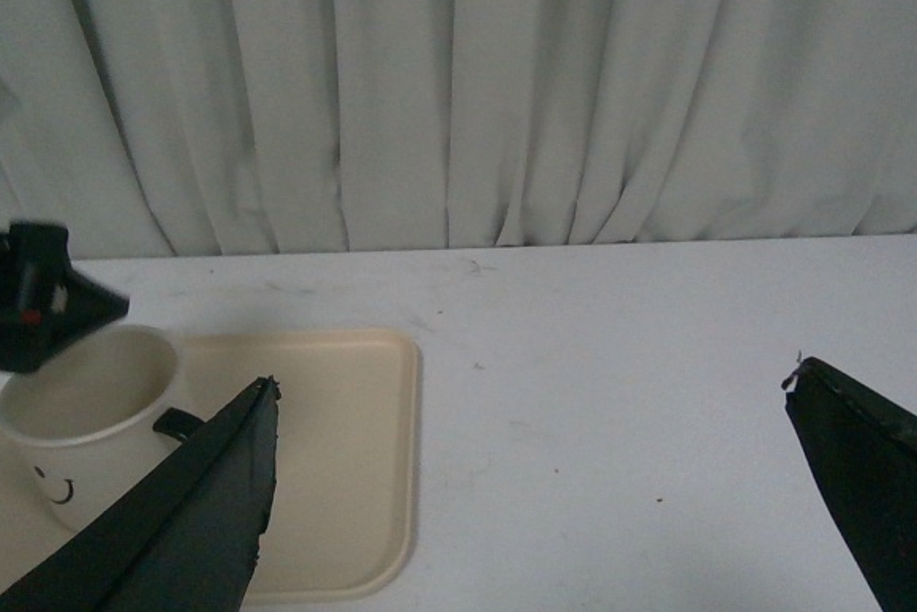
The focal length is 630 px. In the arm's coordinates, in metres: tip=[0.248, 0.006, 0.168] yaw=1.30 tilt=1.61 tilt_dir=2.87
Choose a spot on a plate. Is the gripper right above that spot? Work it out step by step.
Plate: pixel (348, 440)
Going straight down, the gripper lands: below the image
Offset right in the image ~ -0.091 m
Offset up in the image ~ 0.236 m
Image right, in the arm's axes = (cos(yaw), sin(yaw)) = (cos(1.30), sin(1.30)) = (0.267, 0.964)
Image up, in the arm's axes = (-sin(yaw), cos(yaw)) = (-0.964, 0.267)
Move = offset right * image right + offset up * image up = -0.091 * (0.267, 0.964) + 0.236 * (-0.964, 0.267) = (-0.252, -0.025) m
New position = tip + move = (0.248, 0.006) + (-0.252, -0.025) = (-0.004, -0.019) m
Length of the move = sqrt((-0.252)**2 + (-0.025)**2) = 0.253 m
Lined up (within 0.02 m)? 0.253 >= 0.02, so no
